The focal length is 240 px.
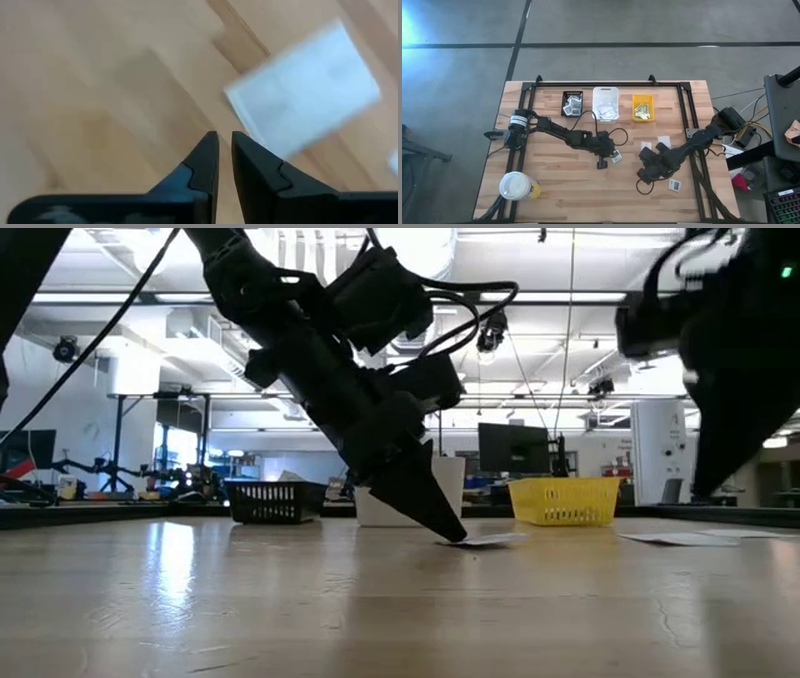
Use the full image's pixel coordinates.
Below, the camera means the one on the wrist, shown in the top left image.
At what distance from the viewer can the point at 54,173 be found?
0.451 ft

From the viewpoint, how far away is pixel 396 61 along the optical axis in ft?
0.479

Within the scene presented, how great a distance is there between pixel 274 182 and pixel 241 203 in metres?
0.033

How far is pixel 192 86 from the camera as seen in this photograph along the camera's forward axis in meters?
0.140

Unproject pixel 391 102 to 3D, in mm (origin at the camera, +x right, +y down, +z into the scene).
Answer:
(121, -6, 147)

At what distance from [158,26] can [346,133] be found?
130 mm

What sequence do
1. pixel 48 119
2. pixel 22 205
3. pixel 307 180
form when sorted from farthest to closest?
pixel 48 119, pixel 307 180, pixel 22 205

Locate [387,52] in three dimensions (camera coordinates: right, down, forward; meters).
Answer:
(0.119, -0.037, 0.146)

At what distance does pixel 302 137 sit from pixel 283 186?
93 millimetres

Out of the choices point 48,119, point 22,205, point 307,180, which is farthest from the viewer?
point 48,119

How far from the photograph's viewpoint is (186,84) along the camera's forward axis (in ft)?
0.459

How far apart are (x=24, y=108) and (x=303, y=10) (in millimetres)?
171

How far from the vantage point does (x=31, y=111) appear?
0.136 metres

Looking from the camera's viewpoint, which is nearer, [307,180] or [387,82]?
[307,180]

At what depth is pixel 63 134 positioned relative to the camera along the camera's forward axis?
0.450 feet

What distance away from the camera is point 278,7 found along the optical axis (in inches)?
5.56

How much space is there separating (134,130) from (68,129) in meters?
0.036

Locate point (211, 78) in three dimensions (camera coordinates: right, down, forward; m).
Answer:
(0.007, -0.020, 0.140)

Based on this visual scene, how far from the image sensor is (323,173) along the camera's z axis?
5.74 inches

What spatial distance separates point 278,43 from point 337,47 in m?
0.038

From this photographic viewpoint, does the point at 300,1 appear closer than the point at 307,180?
No

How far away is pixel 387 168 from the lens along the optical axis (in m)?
0.148
